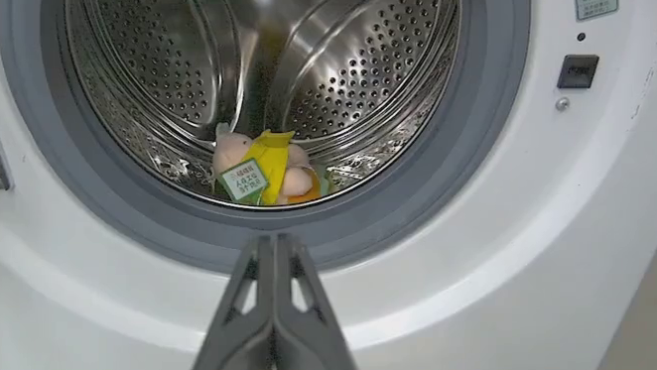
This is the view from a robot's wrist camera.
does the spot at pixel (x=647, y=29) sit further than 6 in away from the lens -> yes
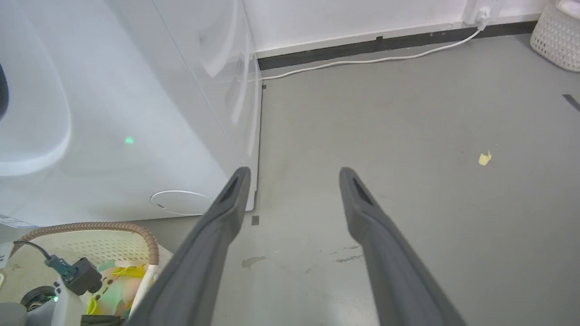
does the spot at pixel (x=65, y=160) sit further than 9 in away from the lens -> yes
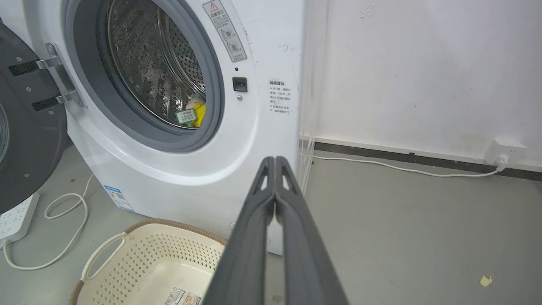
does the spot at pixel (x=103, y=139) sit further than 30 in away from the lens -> no
